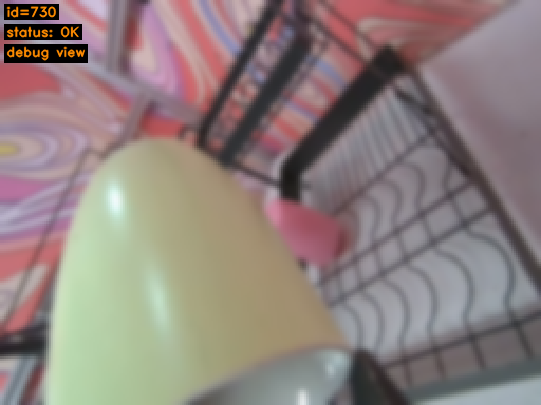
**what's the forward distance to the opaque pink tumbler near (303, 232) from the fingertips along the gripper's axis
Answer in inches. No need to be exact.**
12 inches

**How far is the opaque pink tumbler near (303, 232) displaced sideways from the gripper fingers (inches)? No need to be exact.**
right 2 inches

